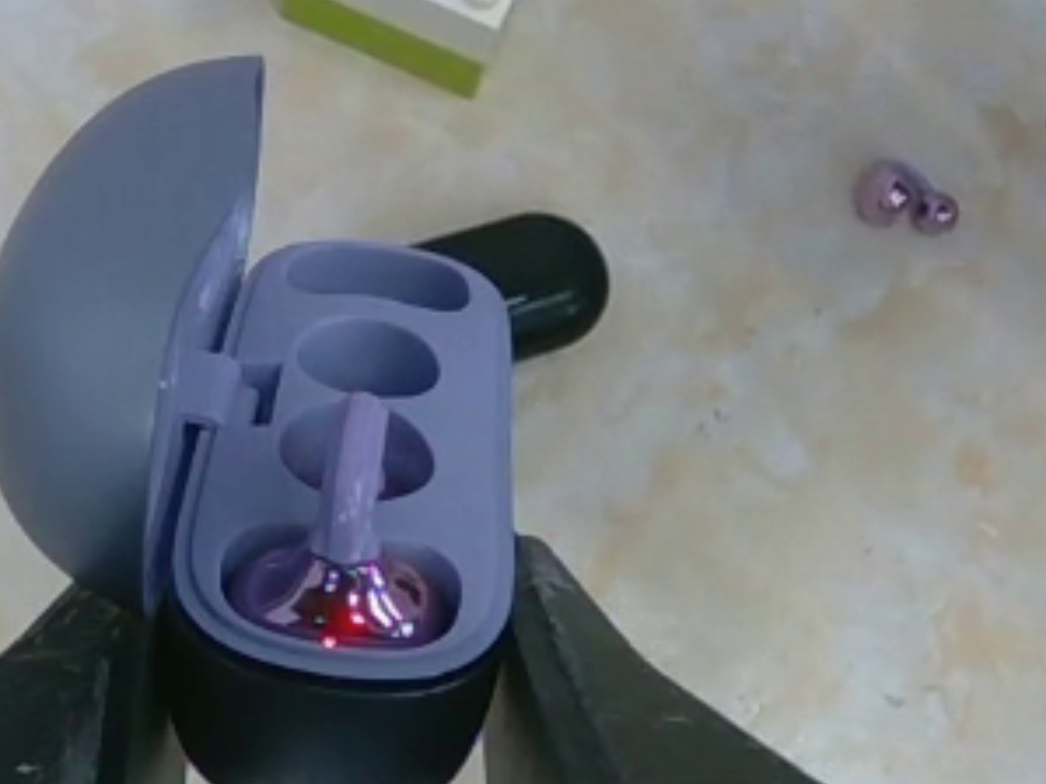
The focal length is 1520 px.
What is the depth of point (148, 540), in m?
0.124
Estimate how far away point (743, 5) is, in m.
0.473
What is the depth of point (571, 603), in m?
0.122
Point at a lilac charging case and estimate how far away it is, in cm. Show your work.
Location: (176, 369)
Endpoints: (69, 146), (482, 715)
Size in the image = sqrt((482 - 69)**2 + (715 - 146)**2) = 703 px
Physical size ~ 6.2 cm
Distance from the camera = focal length * physical size / size in the image = 1520 * 6.2 / 703 = 13.4 cm
